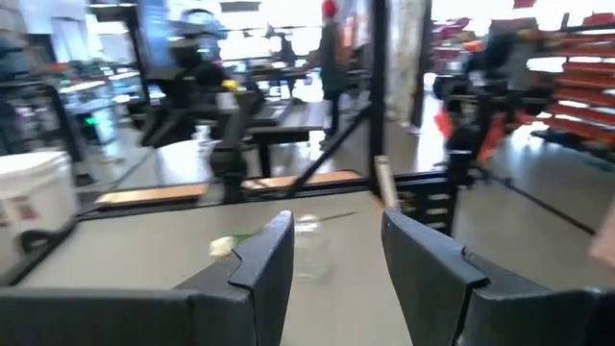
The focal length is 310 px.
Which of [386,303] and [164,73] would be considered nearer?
[386,303]

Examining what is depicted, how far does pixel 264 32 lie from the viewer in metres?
3.737

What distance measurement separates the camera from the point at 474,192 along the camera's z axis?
253.3 cm

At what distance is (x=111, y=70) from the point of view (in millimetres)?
4711

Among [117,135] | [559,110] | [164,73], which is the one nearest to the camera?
[164,73]

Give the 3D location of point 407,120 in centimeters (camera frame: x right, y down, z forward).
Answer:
(131.1, -74.3, 416.8)

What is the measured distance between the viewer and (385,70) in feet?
2.231

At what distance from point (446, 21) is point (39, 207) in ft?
14.041

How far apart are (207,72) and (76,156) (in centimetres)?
332.5

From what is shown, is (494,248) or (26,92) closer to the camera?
(494,248)

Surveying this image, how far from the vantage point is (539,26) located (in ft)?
10.045

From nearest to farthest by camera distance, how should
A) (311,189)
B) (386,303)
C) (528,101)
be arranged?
(386,303)
(528,101)
(311,189)

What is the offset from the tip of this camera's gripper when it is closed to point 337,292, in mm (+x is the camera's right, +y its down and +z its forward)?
(33, 164, 378)

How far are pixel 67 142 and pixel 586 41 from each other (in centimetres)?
490.3

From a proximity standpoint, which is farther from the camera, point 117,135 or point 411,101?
point 117,135

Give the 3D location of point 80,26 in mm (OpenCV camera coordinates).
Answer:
(-3201, -2084, 4284)

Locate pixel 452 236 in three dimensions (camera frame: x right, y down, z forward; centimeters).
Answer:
(39.2, 16.8, 85.5)

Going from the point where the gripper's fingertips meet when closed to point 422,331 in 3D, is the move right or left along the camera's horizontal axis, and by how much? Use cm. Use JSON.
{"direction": "right", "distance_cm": 1.8}

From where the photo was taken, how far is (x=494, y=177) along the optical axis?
2.735m

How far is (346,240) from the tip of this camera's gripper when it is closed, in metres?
0.518

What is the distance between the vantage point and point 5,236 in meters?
2.241

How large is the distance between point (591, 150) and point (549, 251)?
160.6 cm

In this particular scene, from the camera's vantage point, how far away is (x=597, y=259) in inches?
67.97

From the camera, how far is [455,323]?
6.3cm

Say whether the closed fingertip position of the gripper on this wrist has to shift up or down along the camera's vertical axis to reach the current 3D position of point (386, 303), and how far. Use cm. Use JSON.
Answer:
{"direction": "down", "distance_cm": 17.1}

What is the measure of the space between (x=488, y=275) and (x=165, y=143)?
0.535 m

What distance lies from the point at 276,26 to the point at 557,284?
11.888 ft
